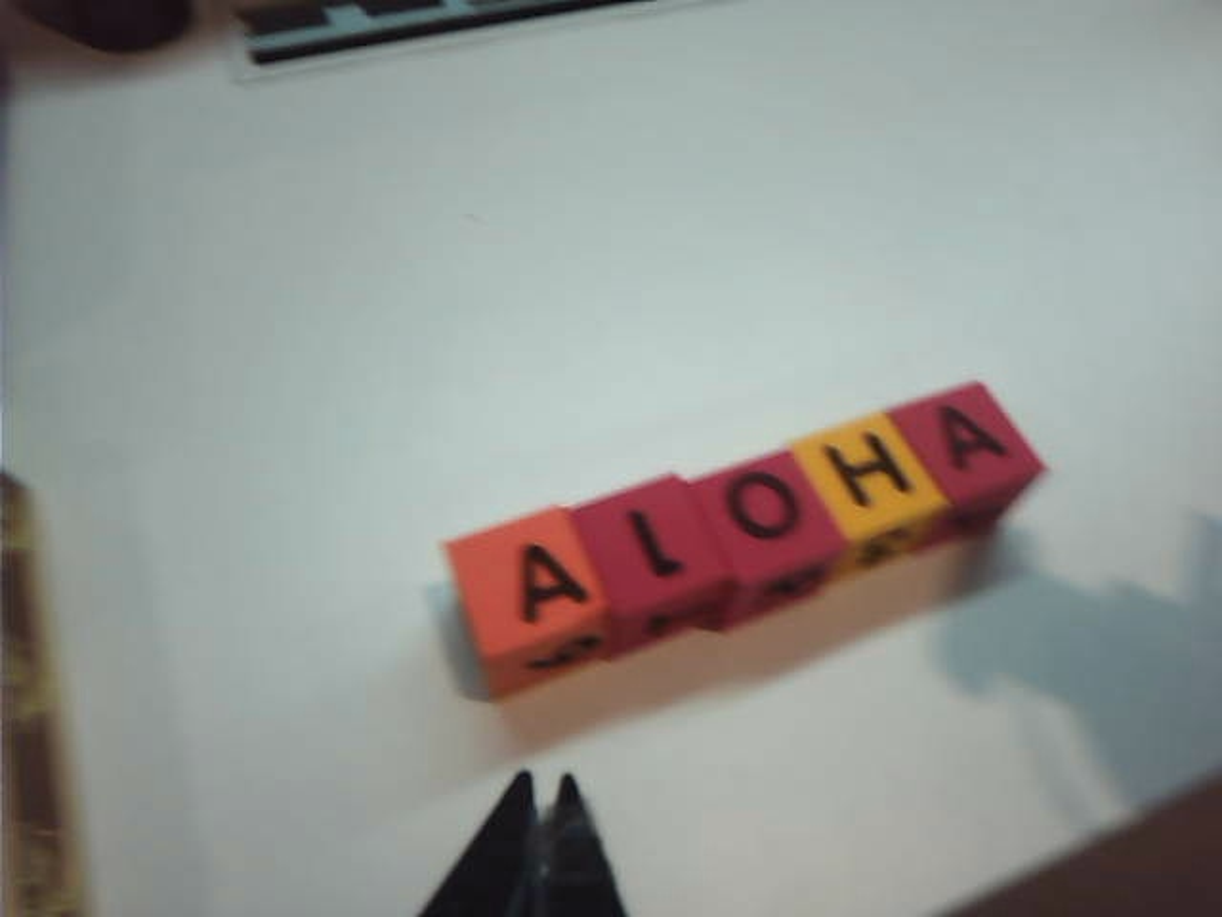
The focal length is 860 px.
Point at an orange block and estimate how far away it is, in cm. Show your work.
Position in the image: (524, 572)
Opposite edges: (507, 522), (557, 672)
Apparent size = √((557 - 507)² + (672 - 522)²) = 158 px
Real size ≈ 6.6 cm
Depth = focal length × real size / apparent size = 860 × 6.6 / 158 = 35.9 cm
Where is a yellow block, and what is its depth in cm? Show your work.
Position in the image: (884, 501)
Opposite edges: (851, 422), (897, 552)
Apparent size = √((897 - 851)² + (552 - 422)²) = 138 px
Real size ≈ 6.2 cm
Depth = focal length × real size / apparent size = 860 × 6.2 / 138 = 38.6 cm
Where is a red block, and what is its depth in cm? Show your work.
Position in the image: (646, 539)
Opposite edges: (624, 492), (675, 632)
Apparent size = √((675 - 624)² + (632 - 492)²) = 149 px
Real size ≈ 6.4 cm
Depth = focal length × real size / apparent size = 860 × 6.4 / 149 = 36.9 cm
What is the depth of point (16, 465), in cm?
40.5
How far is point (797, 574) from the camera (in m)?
0.355
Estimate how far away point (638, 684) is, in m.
0.370
